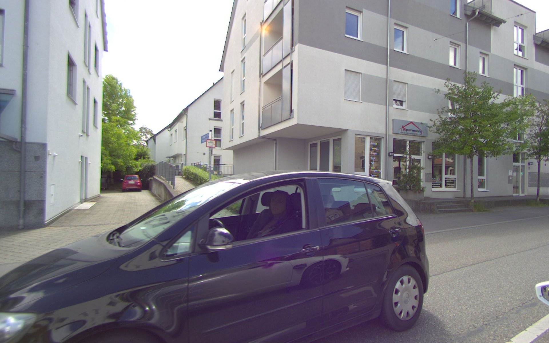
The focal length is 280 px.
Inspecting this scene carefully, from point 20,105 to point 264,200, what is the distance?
9440 mm

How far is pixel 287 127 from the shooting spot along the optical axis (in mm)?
13487

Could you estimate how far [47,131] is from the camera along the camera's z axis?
8625 mm

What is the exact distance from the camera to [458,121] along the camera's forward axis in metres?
13.4

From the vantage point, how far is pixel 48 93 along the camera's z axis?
8.64m

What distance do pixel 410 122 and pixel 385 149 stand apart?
7.63 ft

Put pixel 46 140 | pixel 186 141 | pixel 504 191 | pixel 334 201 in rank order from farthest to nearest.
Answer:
pixel 186 141 > pixel 504 191 > pixel 46 140 > pixel 334 201

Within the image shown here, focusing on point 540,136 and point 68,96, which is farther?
point 540,136

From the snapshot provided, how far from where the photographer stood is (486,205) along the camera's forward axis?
48.5ft

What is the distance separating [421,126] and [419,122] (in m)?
0.27

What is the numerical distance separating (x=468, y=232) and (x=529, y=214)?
6502 millimetres

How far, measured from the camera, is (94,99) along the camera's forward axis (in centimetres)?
1761

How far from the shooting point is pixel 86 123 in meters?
15.1

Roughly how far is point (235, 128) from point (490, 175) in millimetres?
17212

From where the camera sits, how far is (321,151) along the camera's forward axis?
1740 centimetres

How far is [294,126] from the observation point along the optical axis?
13193 millimetres

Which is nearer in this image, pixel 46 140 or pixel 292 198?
pixel 292 198

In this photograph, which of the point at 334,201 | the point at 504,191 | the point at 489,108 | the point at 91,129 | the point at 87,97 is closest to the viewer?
the point at 334,201

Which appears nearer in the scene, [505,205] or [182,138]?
[505,205]

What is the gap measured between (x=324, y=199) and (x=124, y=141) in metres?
29.2

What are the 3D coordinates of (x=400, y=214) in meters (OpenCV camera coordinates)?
(1.30, 0.42, 2.95)

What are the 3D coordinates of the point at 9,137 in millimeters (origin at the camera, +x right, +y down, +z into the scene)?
(-7376, -944, 7763)

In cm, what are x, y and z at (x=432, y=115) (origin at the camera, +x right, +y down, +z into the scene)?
(881, -314, 1589)
